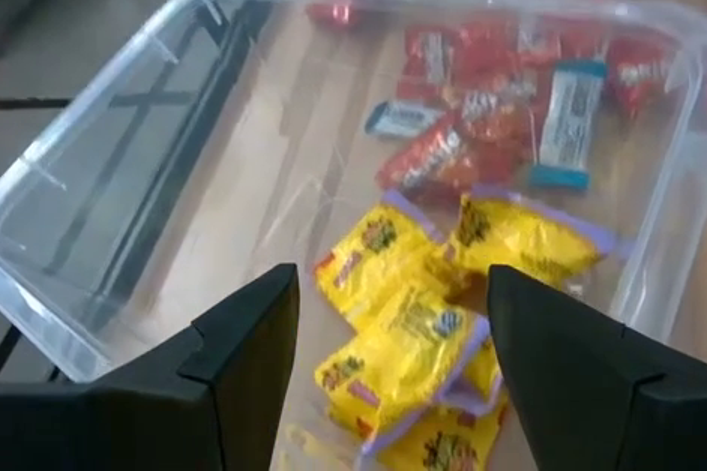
est. length of the yellow packet at pixel x=386, y=375: 7.9 cm
